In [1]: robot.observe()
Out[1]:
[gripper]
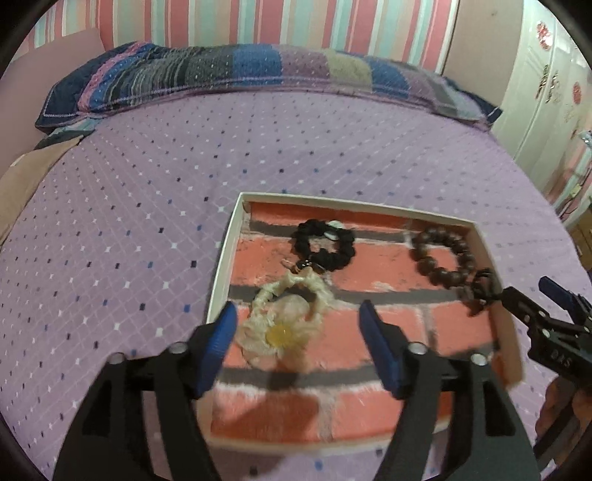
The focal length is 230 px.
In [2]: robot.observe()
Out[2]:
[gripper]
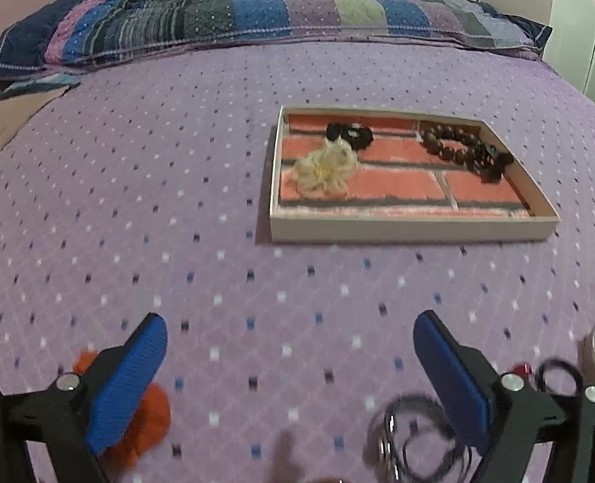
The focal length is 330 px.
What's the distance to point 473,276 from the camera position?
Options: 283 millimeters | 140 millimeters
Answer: 283 millimeters
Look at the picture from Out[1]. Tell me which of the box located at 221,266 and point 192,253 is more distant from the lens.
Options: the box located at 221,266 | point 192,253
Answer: point 192,253
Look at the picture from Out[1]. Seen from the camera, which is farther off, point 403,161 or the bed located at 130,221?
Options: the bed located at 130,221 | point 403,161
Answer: point 403,161
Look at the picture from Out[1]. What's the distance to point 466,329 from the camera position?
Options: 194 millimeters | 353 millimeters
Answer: 194 millimeters
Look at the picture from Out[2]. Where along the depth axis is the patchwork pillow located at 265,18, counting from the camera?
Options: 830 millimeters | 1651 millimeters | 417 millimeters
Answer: 830 millimeters
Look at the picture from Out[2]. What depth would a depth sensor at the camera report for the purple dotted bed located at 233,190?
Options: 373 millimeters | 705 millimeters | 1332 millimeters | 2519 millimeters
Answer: 373 millimeters
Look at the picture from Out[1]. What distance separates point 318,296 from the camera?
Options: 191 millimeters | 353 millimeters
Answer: 191 millimeters
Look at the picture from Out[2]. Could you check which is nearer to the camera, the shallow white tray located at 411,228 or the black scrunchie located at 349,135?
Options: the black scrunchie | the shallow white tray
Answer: the shallow white tray
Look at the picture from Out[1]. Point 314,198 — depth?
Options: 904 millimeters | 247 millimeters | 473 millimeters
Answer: 247 millimeters
